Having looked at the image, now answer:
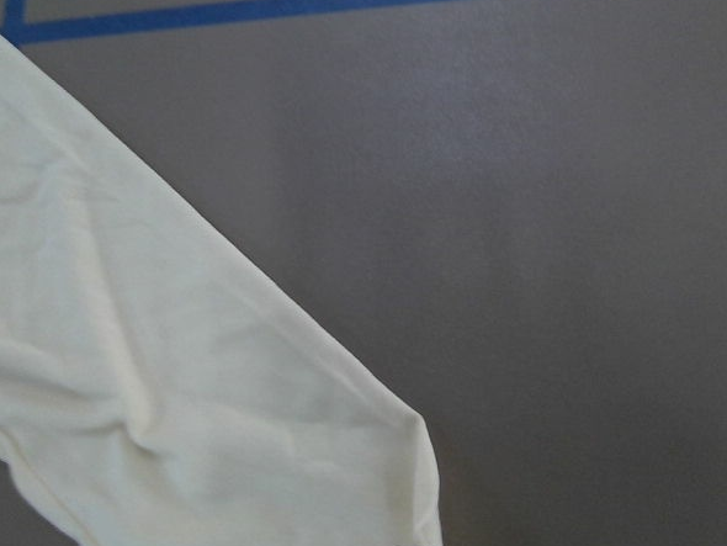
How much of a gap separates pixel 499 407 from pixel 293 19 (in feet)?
0.63

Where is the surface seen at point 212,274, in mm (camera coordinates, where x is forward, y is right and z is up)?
(237, -62, -1)

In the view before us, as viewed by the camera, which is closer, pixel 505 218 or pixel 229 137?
pixel 505 218

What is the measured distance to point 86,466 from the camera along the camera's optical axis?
22.6cm

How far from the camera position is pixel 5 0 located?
291 mm

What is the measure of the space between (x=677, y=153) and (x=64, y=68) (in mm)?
276

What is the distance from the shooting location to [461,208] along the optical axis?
229 millimetres

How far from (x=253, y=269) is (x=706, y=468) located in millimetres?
183

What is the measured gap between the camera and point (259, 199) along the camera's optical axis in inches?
9.64

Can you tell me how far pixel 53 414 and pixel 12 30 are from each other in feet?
0.63

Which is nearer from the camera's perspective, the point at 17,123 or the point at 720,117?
the point at 720,117

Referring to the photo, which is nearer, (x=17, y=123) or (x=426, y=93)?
(x=426, y=93)

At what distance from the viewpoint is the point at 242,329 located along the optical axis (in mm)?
229

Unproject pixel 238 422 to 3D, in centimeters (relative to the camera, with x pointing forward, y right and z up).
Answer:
(21.9, -4.8, -5.7)

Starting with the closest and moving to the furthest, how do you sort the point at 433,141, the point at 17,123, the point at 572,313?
the point at 572,313 < the point at 433,141 < the point at 17,123

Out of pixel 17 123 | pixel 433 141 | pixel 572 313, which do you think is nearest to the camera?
pixel 572 313

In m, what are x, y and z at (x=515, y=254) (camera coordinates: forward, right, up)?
(0.221, 0.059, 0.007)

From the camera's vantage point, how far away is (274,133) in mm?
250

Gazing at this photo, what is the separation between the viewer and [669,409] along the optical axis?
20.1 centimetres

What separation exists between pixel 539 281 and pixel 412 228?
0.177 feet

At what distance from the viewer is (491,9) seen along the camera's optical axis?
24.6 cm

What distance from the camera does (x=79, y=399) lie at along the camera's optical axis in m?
0.23

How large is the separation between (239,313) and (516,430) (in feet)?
0.38
